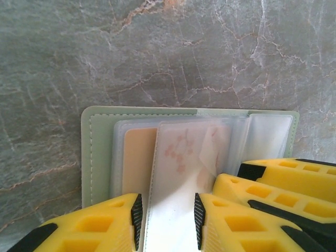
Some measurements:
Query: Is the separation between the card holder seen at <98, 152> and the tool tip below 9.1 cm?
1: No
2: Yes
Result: 2: Yes
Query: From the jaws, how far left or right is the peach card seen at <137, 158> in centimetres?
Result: 1.4 cm to the left
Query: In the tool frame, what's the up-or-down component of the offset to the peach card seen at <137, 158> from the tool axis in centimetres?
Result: 1.7 cm up
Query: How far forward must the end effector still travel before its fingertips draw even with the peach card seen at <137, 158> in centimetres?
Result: 1.0 cm
